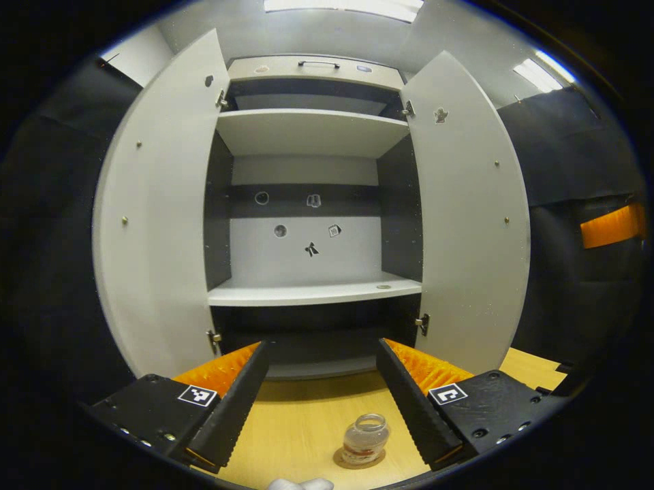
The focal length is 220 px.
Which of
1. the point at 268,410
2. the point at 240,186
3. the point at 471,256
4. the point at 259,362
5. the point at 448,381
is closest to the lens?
the point at 448,381

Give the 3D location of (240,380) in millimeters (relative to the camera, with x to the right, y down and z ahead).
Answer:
(-45, 80, 88)

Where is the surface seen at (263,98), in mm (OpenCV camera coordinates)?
(-179, -470, 467)

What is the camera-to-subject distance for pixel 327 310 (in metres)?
0.66

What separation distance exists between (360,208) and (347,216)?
5.4 cm

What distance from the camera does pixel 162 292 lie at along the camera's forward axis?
0.20 m

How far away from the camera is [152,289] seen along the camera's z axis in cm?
18.0

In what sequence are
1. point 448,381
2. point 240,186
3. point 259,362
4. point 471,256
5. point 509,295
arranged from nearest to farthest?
point 448,381 → point 259,362 → point 509,295 → point 471,256 → point 240,186

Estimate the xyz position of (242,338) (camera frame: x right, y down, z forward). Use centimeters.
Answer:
(-23.9, 29.9, 53.9)

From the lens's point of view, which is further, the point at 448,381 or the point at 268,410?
the point at 268,410

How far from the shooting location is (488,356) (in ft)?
0.78

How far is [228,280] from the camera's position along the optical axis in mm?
570

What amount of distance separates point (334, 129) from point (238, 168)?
31.8cm

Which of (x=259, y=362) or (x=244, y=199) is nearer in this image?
(x=259, y=362)

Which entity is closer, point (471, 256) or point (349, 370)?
point (471, 256)

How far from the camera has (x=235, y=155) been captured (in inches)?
22.87

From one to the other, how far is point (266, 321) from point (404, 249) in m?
0.47

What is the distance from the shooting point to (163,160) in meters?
0.19

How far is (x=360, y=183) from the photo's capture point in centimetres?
68.3

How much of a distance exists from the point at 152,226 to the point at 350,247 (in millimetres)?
574

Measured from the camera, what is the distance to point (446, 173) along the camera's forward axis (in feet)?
1.15

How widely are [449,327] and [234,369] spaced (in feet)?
1.29

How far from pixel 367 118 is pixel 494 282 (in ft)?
1.48
